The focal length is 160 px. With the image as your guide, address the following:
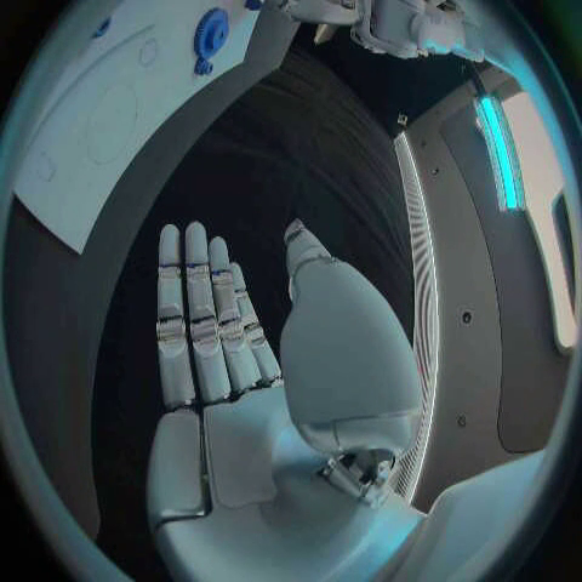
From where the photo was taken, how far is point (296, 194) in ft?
2.31

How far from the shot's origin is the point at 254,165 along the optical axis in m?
0.62

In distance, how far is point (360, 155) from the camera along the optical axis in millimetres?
1050

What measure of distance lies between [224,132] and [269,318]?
67.4cm

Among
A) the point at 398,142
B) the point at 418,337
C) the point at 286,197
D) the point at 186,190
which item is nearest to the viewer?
the point at 186,190

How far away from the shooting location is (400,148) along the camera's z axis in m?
1.62

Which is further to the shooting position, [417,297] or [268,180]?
[417,297]

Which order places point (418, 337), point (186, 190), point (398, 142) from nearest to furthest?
1. point (186, 190)
2. point (418, 337)
3. point (398, 142)

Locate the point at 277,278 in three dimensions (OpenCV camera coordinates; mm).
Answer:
(-34, -42, 609)

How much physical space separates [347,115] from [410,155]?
3.741 feet

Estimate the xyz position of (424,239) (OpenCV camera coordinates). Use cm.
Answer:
(129.8, -39.7, 118.8)

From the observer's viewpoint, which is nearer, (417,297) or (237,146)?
(237,146)

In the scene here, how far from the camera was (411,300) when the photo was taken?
107.6 centimetres

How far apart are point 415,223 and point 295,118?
4.324 feet

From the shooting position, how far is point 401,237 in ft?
3.75

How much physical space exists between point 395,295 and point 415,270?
41.6cm

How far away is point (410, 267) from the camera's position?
1141 mm

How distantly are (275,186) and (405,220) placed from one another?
1318 mm

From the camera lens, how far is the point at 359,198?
3.060ft

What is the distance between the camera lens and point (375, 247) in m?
0.93

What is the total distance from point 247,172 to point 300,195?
25.0 centimetres

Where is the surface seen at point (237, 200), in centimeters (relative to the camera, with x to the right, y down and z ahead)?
(-18.5, -27.6, 56.8)

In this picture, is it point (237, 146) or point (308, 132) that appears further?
point (308, 132)
